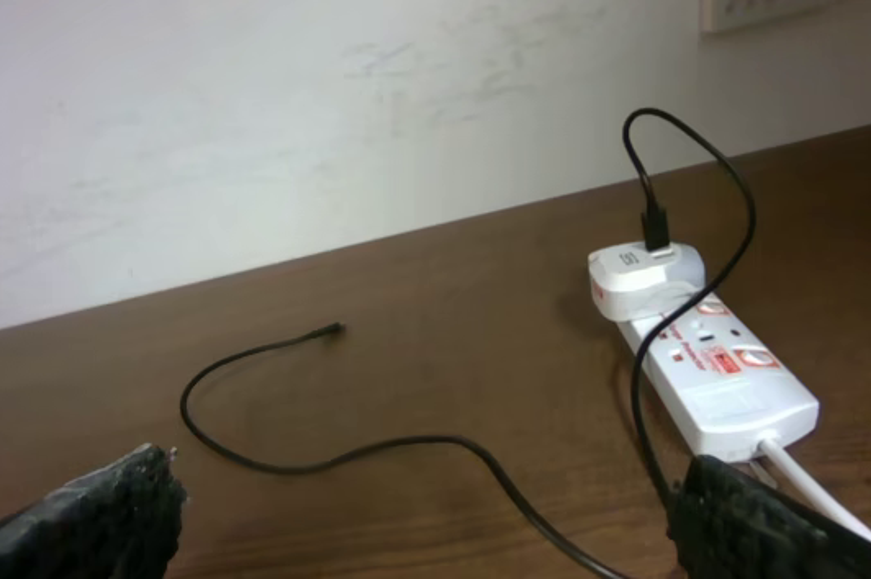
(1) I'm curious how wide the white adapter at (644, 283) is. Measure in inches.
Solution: About 2.7 inches.
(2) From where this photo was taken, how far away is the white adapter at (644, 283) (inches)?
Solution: About 13.4 inches.
